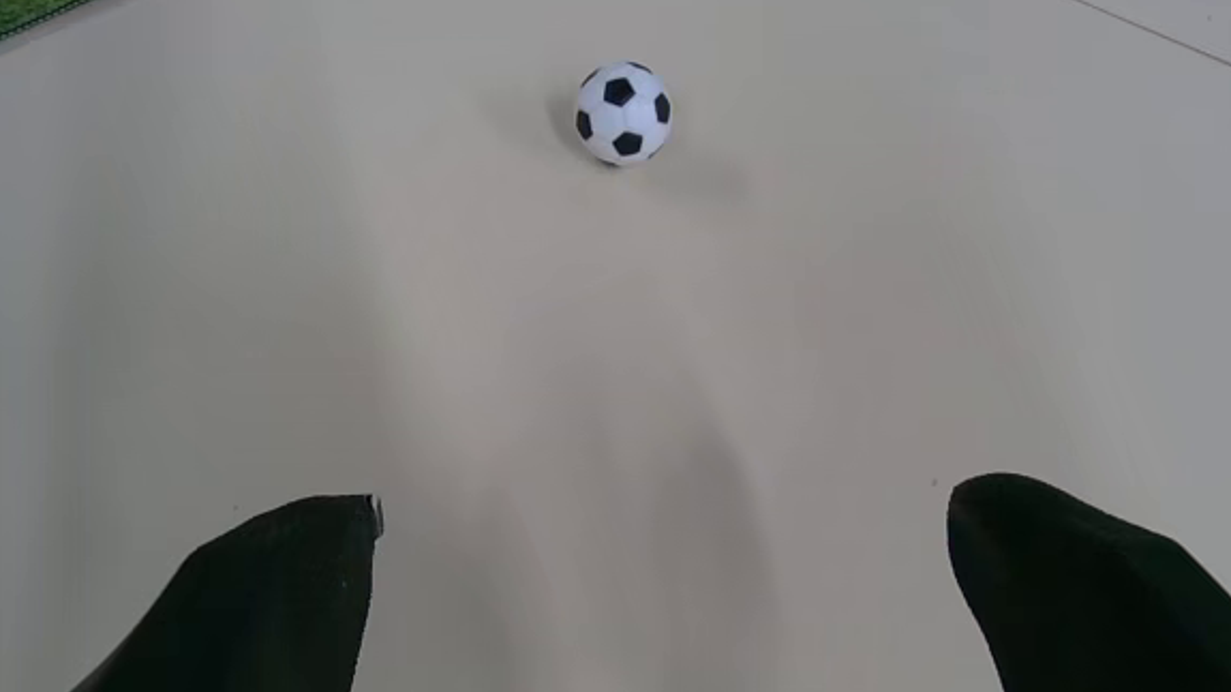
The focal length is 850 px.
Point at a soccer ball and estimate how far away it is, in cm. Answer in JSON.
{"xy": [626, 110], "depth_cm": 18.1}
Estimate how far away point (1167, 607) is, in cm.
6.6
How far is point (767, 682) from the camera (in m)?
0.145
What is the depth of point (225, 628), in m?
0.066
